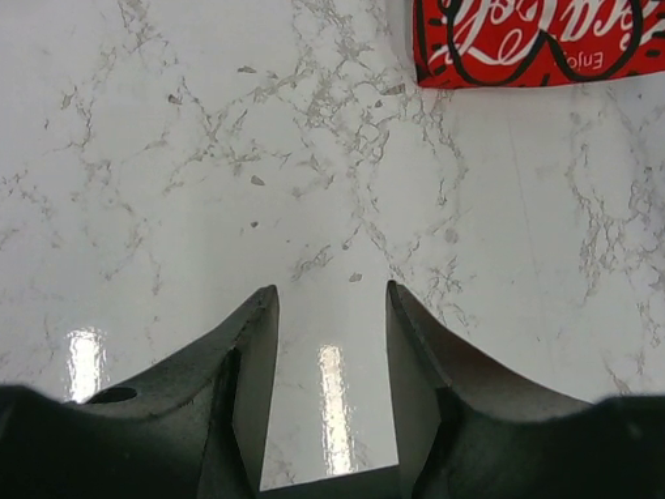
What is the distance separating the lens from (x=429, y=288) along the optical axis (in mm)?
412

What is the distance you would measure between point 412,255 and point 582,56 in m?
0.227

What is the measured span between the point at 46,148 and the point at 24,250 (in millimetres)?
71

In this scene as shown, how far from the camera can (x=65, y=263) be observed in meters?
0.335

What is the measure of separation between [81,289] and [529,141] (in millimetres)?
394

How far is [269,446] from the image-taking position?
0.353 meters

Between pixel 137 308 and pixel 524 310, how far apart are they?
30.8 cm

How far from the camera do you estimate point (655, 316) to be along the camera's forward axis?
0.477m

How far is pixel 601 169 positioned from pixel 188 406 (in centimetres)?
51.7

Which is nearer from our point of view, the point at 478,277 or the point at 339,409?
the point at 339,409

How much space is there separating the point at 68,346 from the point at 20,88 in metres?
0.180

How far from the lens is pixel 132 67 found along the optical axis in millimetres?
372

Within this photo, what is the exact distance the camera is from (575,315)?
17.69 inches

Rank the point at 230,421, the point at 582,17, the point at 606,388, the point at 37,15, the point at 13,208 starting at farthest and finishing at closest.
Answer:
the point at 606,388 → the point at 582,17 → the point at 37,15 → the point at 13,208 → the point at 230,421

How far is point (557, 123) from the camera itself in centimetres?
48.5

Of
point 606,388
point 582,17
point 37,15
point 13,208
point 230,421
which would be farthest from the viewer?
point 606,388

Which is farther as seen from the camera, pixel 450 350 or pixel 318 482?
pixel 318 482

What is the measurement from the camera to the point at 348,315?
1.270ft

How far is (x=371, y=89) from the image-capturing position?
43.0cm

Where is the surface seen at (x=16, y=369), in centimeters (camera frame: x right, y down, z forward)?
(-19.5, 7.4, 31.6)

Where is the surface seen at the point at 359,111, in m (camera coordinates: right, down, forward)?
(0.023, -0.115, 0.423)

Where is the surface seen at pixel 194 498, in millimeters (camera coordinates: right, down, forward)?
(-17, 31, 65)

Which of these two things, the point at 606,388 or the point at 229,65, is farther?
the point at 606,388
